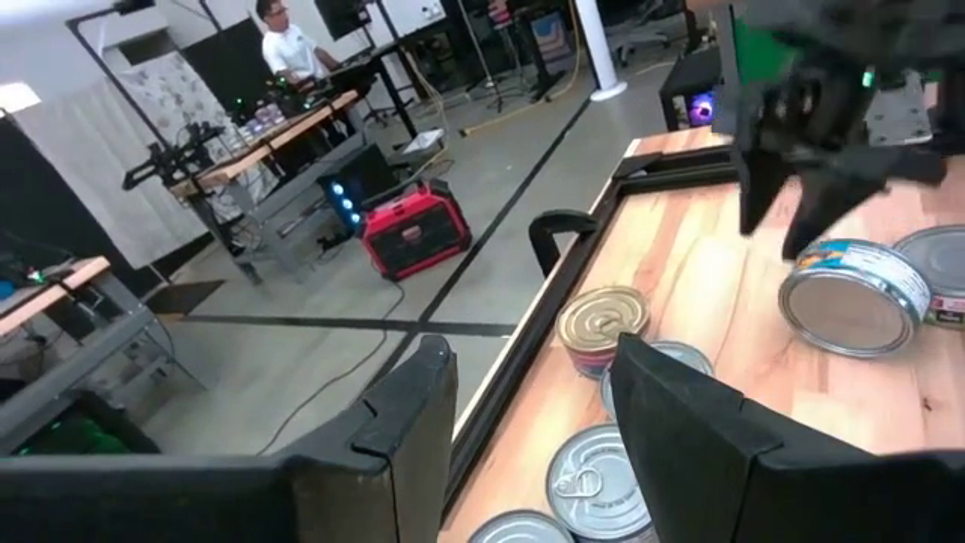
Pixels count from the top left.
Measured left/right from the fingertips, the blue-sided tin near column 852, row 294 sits 236 mm right.
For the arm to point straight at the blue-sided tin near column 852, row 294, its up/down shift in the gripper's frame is 68 mm down.
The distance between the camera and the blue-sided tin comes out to 327 mm.
